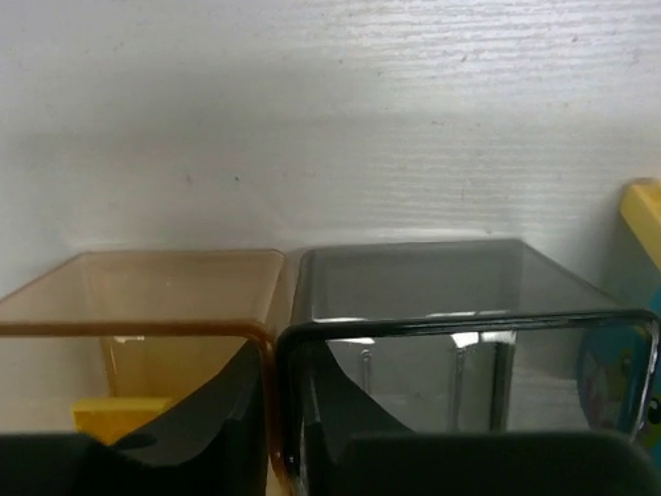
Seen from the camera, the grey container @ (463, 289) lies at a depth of 13.7 centimeters.
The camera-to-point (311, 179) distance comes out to 16.4 centimeters.
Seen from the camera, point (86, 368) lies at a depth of 17.6 centimeters.
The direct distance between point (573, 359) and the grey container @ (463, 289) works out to 7.2 centimeters.
